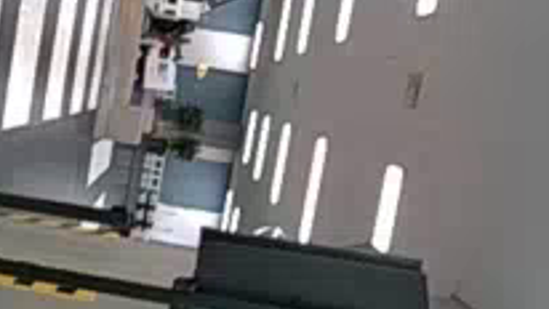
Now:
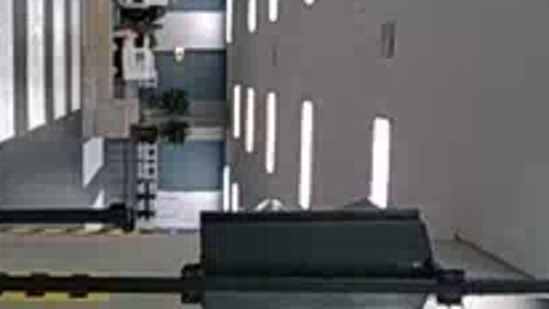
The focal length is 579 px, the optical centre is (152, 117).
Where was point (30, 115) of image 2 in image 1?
[46, 107]
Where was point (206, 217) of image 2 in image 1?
[206, 233]
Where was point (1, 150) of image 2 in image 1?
[12, 135]
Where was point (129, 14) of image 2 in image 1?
[158, 24]
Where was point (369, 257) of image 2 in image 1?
[364, 300]
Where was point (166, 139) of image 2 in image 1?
[175, 153]
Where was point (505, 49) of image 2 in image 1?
[532, 115]
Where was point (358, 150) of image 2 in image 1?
[367, 193]
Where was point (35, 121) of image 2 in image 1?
[50, 113]
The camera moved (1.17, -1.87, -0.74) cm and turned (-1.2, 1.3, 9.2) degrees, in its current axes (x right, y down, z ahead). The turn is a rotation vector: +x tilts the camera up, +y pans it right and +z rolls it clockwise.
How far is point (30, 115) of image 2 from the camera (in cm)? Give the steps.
Same point in image 1: (46, 107)
Lens distortion: small
With the camera's turn undone = (46, 107) rotated by (1.2, -1.3, -9.2) degrees = (31, 113)
Disparity in y = 113 - 115 = -2 px, too small to triangulate
Estimated depth ≈ 442.1 cm
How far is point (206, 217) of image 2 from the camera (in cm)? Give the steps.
Same point in image 1: (206, 233)
Lens distortion: small
With the camera's turn undone = (206, 233) rotated by (1.2, -1.3, -9.2) degrees = (209, 211)
Disparity in y = 211 - 217 = -6 px, too small to triangulate
Estimated depth ≈ 186.8 cm
